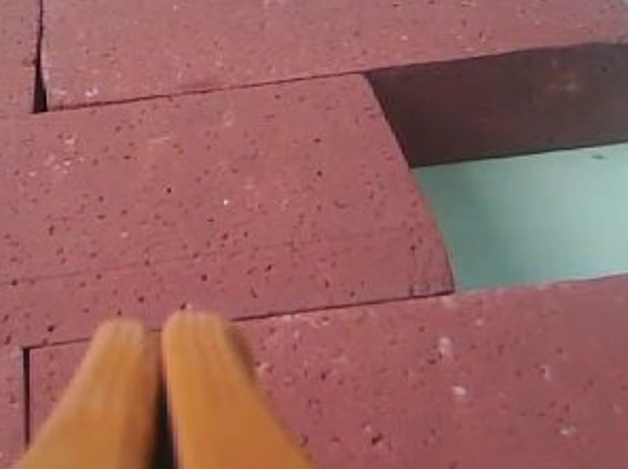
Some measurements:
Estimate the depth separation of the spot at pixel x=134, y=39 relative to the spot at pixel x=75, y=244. 0.096 m
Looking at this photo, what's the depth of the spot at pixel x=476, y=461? 0.266 m
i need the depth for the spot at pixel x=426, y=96 0.409 m
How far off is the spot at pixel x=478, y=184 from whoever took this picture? 0.424 m
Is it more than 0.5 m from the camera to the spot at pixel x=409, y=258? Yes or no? no
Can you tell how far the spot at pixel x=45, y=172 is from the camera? 0.351 m
